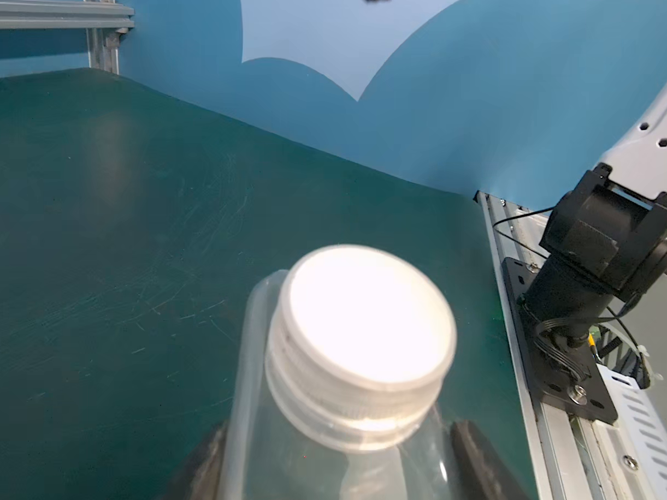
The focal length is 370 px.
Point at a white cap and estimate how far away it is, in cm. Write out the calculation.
Position in the image: (364, 332)
Opposite edges: (274, 315), (441, 384)
Apparent size = √((441 − 274)² + (384 − 315)²) = 181 px
Actual size ≈ 3.4 cm
Depth = focal length × actual size / apparent size = 370 × 3.4 / 181 = 7.0 cm
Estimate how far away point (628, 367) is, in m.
0.34
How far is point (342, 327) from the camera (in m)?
0.07
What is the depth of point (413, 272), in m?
0.08
